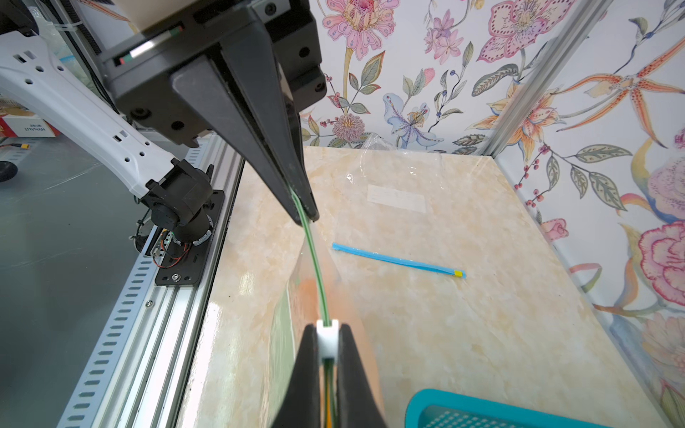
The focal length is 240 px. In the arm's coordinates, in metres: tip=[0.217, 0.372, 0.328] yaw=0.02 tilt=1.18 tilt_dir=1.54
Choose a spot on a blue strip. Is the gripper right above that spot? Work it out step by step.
Blue strip: pixel (431, 268)
Going straight down, the gripper lands at: (306, 403)
Error right in the image ≈ 0.225 m
Error up in the image ≈ 0.196 m
Image right, in the arm's axes = (cos(yaw), sin(yaw)) = (cos(0.02), sin(0.02)) = (1.000, 0.020)
Image up, in the arm's axes = (-sin(yaw), cos(yaw)) = (-0.020, 1.000)
Move = error right × image right + error up × image up = 0.225 × (1.000, 0.020) + 0.196 × (-0.020, 1.000) = (0.221, 0.201) m
Goal = tip + move = (0.217, 0.372) + (0.221, 0.201) = (0.438, 0.573) m
Distance to move = √(0.221² + 0.201²) = 0.299 m
Lined up (within 0.02 m)? 0.299 ≥ 0.02, so no
